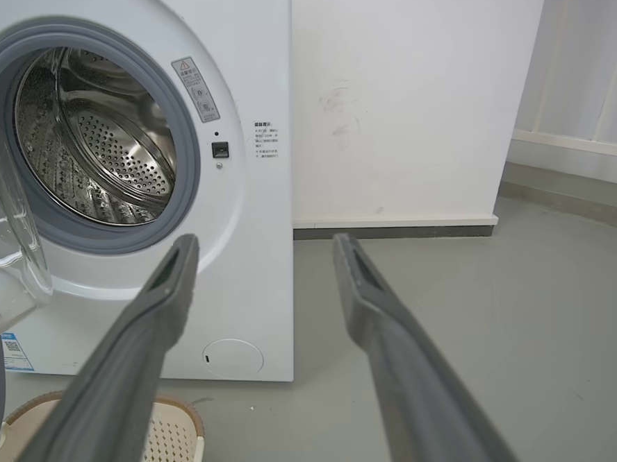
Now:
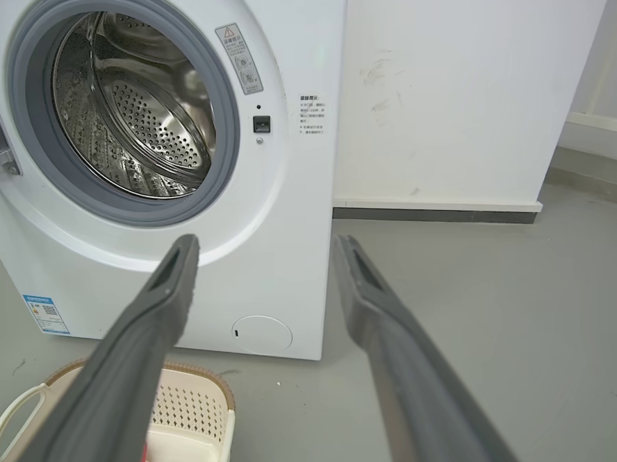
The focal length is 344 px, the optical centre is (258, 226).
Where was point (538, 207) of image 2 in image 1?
[495, 220]
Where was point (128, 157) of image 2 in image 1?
[95, 186]
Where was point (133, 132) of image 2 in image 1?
[100, 161]
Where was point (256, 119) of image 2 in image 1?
[215, 145]
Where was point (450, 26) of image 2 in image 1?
[399, 56]
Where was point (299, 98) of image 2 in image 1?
[254, 125]
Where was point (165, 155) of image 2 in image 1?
[132, 183]
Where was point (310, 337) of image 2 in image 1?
[281, 359]
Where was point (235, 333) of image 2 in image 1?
[206, 359]
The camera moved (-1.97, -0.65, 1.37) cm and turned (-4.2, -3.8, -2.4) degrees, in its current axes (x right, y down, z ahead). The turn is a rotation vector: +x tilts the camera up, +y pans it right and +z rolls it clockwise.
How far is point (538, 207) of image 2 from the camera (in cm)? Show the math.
In image 1: (495, 220)
Lens distortion: too large to triangulate
Depth by eye ≈ 102.9 cm
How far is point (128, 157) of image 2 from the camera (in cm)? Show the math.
In image 1: (95, 186)
Lens distortion: small
Without the rotation = (95, 186) rotated by (4.2, 3.8, 2.4) degrees = (123, 155)
Parallax in x = 123 - 128 = -5 px, too small to triangulate
Depth by eye ≈ 83.6 cm
